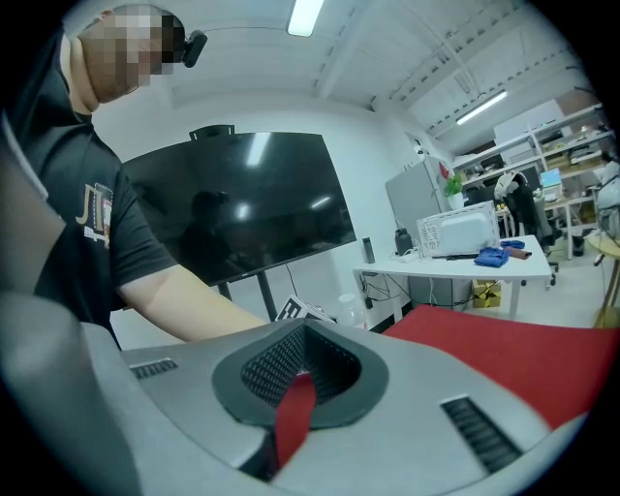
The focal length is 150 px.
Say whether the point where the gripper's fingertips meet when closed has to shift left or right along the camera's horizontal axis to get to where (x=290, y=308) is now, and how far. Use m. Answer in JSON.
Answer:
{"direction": "left", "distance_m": 0.024}

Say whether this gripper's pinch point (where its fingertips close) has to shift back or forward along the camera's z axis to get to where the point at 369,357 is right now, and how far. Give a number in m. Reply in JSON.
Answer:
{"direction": "back", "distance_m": 0.048}

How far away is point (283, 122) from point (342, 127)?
0.67 meters

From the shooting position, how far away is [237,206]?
1.937 ft

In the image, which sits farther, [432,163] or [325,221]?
[432,163]

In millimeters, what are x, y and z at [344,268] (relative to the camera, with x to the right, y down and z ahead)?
(319, 196, 1205)

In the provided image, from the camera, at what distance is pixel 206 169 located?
0.55 m

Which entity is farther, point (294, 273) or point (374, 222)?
point (374, 222)

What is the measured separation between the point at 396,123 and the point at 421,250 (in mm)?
1797

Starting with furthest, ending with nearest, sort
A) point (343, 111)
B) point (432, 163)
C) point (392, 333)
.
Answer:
point (343, 111) → point (432, 163) → point (392, 333)

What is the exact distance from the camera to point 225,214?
1.866 feet

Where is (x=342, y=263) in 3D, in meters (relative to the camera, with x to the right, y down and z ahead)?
(0.300, 0.146, 1.202)

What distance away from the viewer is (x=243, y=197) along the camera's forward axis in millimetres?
602

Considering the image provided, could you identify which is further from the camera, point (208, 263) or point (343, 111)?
point (343, 111)

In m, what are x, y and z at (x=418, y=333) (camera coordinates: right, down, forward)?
(0.319, 0.250, 0.318)

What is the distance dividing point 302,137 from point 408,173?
3.427 feet

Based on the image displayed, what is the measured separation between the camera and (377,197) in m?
1.38

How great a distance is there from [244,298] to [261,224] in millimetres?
619

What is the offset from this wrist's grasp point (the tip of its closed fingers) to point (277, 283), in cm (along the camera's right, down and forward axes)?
(-20.5, 22.2, 93.0)

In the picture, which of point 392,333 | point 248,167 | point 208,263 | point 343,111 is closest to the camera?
point 392,333

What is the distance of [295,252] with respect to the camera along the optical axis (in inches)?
26.36

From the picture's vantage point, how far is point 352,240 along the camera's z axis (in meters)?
0.79

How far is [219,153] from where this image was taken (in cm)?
56.9

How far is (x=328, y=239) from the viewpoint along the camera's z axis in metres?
0.74

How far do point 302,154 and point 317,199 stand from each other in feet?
0.89

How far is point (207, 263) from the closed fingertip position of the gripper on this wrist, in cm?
57.9

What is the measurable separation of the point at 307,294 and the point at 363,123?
6.852 feet
